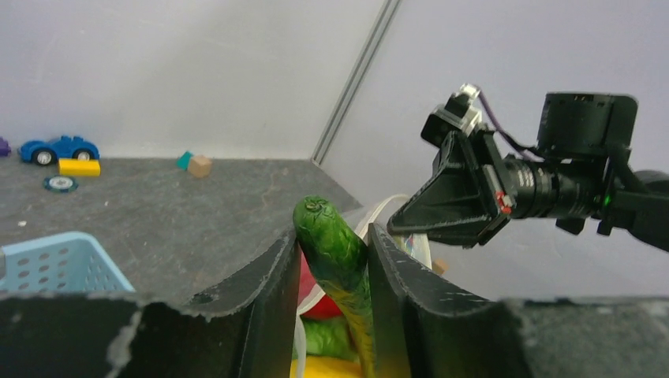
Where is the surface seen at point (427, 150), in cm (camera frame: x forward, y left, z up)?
(79.7, -20.4, 9.3)

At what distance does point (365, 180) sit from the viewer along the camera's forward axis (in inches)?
36.04

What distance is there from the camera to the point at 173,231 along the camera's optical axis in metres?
0.518

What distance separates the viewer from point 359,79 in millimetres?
897

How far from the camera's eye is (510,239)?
68.9 centimetres

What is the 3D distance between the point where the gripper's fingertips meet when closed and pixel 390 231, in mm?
139

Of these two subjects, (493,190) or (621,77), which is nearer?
(493,190)

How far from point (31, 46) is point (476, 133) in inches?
23.17

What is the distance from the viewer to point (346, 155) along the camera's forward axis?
0.952m

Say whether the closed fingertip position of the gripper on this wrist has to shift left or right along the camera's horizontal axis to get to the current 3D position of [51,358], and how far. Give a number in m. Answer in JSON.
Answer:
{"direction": "left", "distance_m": 0.024}

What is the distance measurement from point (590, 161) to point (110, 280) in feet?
1.532

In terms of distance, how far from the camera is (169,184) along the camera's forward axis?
23.74 inches

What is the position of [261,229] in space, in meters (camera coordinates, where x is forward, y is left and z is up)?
(0.613, 0.141, -0.071)

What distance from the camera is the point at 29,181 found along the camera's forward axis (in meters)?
0.473

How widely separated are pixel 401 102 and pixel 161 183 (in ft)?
1.836

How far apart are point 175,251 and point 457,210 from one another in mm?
395

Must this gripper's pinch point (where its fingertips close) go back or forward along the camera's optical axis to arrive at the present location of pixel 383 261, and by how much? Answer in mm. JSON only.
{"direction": "back", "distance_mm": 47}

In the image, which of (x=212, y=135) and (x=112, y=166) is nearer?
(x=112, y=166)

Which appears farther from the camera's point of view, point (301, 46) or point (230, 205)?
point (301, 46)

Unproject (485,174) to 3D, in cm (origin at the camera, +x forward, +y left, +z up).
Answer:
(28.8, -12.3, 1.3)

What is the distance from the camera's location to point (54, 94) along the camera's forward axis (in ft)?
1.686

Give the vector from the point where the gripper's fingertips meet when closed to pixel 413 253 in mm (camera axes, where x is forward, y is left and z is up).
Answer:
(138, -64, -35)

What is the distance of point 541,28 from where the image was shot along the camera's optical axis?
0.633m

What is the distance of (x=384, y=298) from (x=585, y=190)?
0.301 meters

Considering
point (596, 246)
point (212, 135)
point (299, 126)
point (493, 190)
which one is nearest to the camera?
point (493, 190)

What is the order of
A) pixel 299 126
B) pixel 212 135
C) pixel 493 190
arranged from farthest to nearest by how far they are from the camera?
pixel 299 126 → pixel 212 135 → pixel 493 190

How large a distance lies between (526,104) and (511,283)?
0.361m
